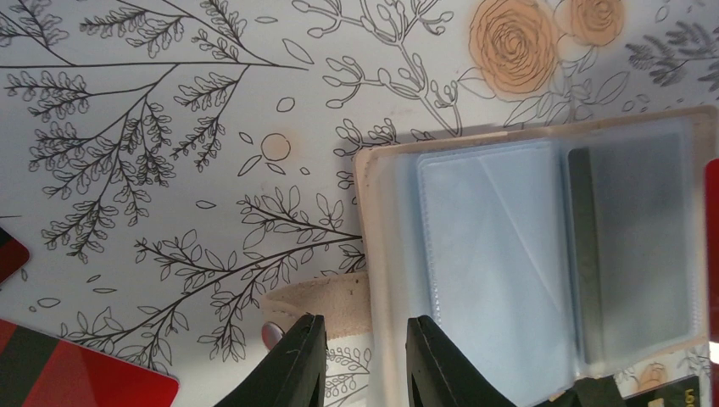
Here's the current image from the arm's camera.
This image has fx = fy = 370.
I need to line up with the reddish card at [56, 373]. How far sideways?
left: 3.5 in
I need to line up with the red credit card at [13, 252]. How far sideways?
left: 3.8 in
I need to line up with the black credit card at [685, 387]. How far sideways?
right: 5.9 in
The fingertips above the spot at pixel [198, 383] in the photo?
yes
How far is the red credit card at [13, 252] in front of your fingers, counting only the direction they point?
0.5 in
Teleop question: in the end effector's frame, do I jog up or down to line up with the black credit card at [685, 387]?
down
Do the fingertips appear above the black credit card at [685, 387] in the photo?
yes
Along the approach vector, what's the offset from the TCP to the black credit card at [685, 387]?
1.9 in
